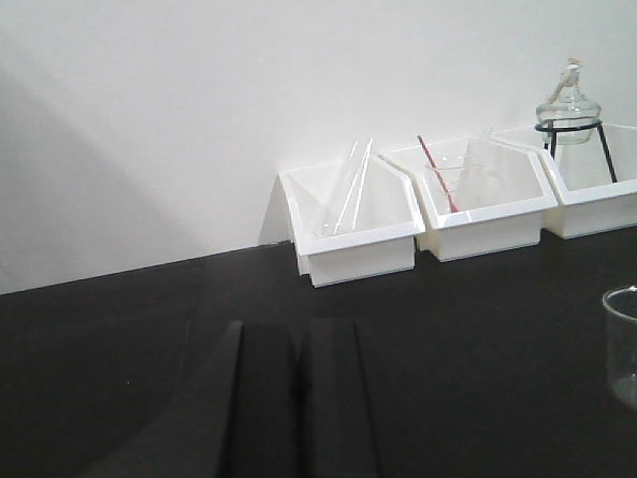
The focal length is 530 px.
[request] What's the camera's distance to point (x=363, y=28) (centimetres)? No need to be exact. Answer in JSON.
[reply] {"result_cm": 78}
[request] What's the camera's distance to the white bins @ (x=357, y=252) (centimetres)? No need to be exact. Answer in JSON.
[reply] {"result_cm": 64}
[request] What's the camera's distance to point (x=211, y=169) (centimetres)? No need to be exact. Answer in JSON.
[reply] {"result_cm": 80}
